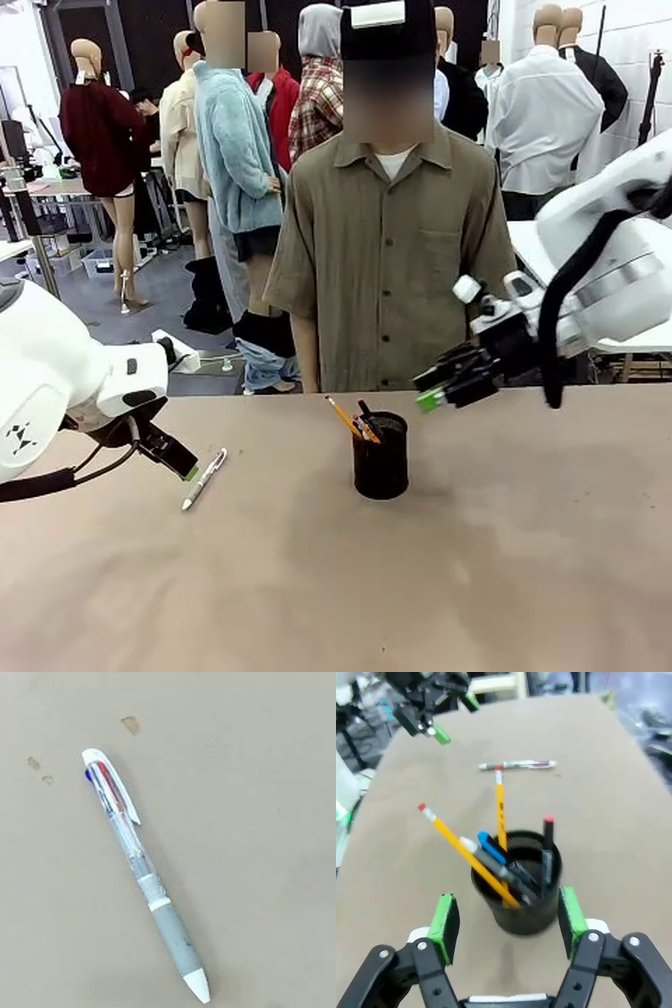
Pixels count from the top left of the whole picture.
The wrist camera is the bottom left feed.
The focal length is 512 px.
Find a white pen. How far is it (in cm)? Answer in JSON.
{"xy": [144, 874], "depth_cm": 24.7}
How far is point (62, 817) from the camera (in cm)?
26.6
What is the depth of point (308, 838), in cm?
24.3
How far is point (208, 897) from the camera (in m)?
0.249
